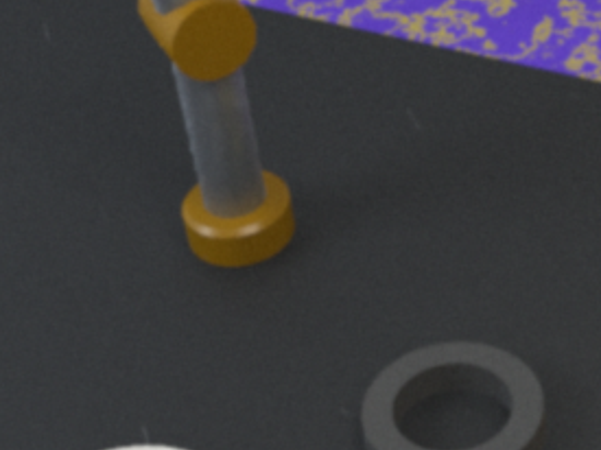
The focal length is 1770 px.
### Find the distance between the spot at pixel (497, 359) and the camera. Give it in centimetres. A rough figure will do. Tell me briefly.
It's 113 cm away.

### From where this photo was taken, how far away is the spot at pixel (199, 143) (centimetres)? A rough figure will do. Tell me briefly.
Maybe 123 cm.

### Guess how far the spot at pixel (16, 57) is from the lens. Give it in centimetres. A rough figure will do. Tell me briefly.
The camera is 153 cm from the spot at pixel (16, 57).

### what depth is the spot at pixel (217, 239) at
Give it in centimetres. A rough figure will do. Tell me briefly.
Depth: 126 cm.

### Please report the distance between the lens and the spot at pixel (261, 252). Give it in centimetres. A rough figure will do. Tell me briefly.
It's roughly 127 cm from the lens.

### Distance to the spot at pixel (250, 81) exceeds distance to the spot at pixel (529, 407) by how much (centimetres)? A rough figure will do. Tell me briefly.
35 cm.

